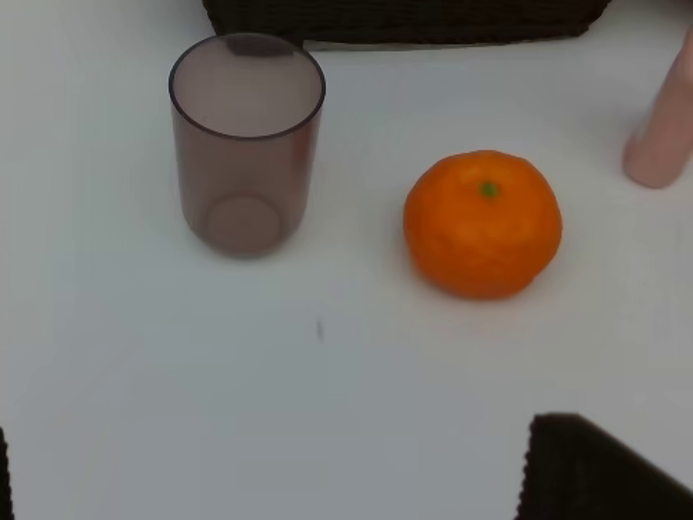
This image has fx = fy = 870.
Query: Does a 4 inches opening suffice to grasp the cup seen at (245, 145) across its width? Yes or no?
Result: yes
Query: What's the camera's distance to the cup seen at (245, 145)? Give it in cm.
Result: 36.8 centimetres
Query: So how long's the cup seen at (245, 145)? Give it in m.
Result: 0.112 metres
